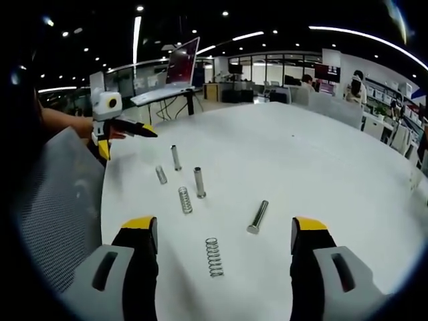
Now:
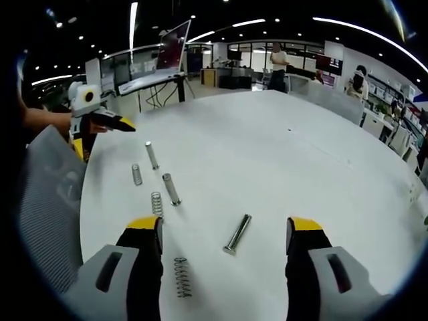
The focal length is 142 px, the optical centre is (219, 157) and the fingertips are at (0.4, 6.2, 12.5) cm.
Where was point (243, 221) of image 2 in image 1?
[261, 205]
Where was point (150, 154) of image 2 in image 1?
[174, 155]
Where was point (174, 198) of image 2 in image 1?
[201, 191]
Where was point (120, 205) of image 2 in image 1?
[146, 201]
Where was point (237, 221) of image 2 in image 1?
[256, 206]
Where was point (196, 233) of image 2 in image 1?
[222, 218]
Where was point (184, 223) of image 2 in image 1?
[210, 211]
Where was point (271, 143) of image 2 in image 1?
[279, 147]
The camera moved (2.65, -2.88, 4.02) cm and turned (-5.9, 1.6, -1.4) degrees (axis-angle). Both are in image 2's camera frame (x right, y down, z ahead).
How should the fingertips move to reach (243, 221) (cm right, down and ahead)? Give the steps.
Same point in image 1: (261, 205)
Lens distortion: small
Corrected for the turn = (261, 205) rotated by (5.9, -1.6, 1.4) degrees = (255, 190)
Shift in y = 190 - 221 = -31 px
Pixels from centre = 190 - 157 = 33 px
Depth = (focal length * move down - pixels from centre * move ahead) / shift = (142 * (-2.88) - 33 * 4.02) / (-31) = (-408.96 - 132.66) / (-31) = -541.62 / (-31) = 17.5 cm
Right of the camera ≈ 3.2 cm
Down from the camera ≈ 8.5 cm
From the fingertips = (right, down, depth) - fingertips = (3.2, 8.5, 17.5) - (0.4, 6.2, 12.5) = (2.8, 2.3, 5.0) cm
If I closed now, would that point be between the fingertips? no
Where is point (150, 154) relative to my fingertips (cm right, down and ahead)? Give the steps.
Same point in image 1: (174, 155)
Lens distortion: too large to triangulate
Depth by eye ≈ 24.1 cm
Right of the camera ≈ -12.8 cm
Down from the camera ≈ -0.7 cm
From the fingertips = (right, down, depth) - fingertips = (-12.8, -0.7, 24.1) - (0.4, 6.2, 12.5) = (-13.2, -6.9, 11.6) cm
If I closed now, would that point be between the fingertips? no
